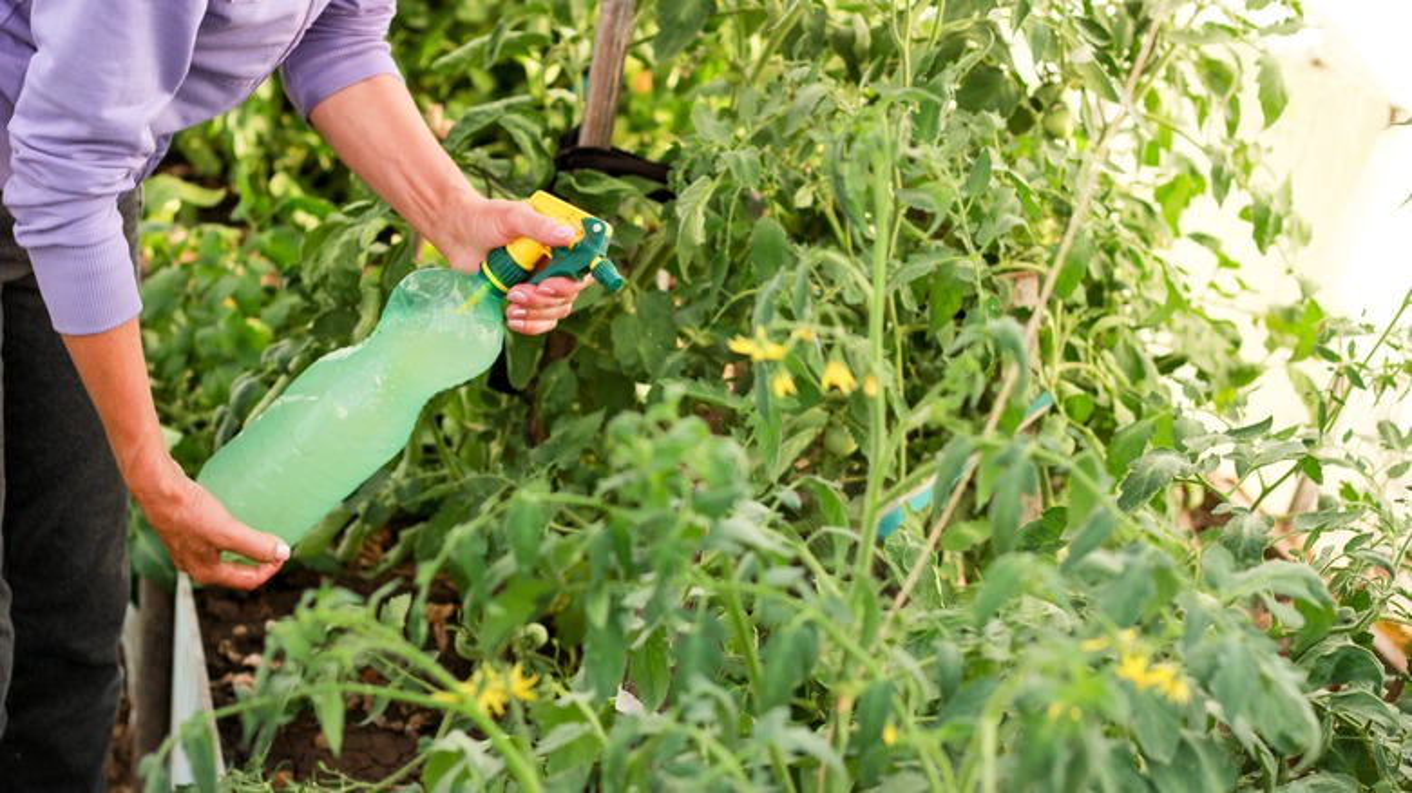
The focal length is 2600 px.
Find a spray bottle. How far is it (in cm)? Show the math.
Position in the image: (386, 381)
Endpoints: (230, 511), (596, 218)
Apparent size = √((596 − 230)² + (511 − 218)²) = 469 px
Actual size ≈ 36.1 cm
Depth = focal length × actual size ÷ apparent size = 2600 × 36.1 ÷ 469 = 200.1 cm
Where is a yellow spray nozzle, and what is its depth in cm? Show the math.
Position in the image: (556, 257)
Endpoints: (486, 261), (609, 241)
Apparent size = √((609 − 486)² + (261 − 241)²) = 125 px
Actual size ≈ 9.2 cm
Depth = focal length × actual size ÷ apparent size = 2600 × 9.2 ÷ 125 = 191.4 cm
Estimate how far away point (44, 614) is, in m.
2.196
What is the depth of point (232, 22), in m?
1.782
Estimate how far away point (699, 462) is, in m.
1.404
